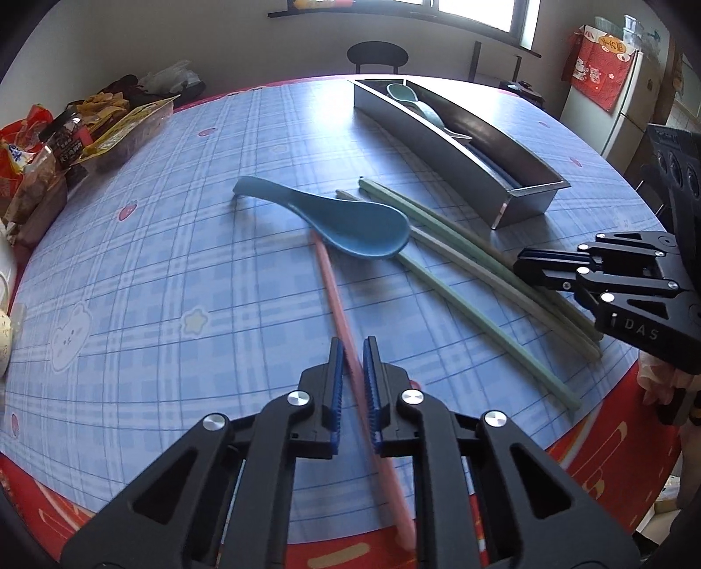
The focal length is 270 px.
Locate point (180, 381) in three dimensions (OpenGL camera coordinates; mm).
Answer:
(-91, -54, -117)

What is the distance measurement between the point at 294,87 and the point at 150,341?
0.47 metres

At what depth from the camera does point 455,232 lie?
17.5 cm

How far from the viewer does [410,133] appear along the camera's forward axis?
0.761 ft

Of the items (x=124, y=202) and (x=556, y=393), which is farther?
(x=124, y=202)

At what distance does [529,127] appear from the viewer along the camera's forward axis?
350 mm

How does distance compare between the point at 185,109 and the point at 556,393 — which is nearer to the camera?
the point at 556,393

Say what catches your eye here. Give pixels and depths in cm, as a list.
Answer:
- black chair (377, 55): 80.1 cm
- blue spoon (346, 219): 16.3 cm
- pink chopstick (334, 298): 14.6 cm

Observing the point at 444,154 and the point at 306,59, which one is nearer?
the point at 444,154

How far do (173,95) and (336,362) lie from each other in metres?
1.08

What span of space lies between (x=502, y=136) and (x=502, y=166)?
0.106 ft

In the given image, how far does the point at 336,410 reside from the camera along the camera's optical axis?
7.1cm

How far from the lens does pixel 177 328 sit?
0.440 feet

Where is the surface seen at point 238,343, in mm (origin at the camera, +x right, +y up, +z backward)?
(-59, -33, -132)

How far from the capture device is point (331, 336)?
0.447 feet

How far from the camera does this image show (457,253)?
6.41 inches

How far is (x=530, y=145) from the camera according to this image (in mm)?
297

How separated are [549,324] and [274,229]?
195mm
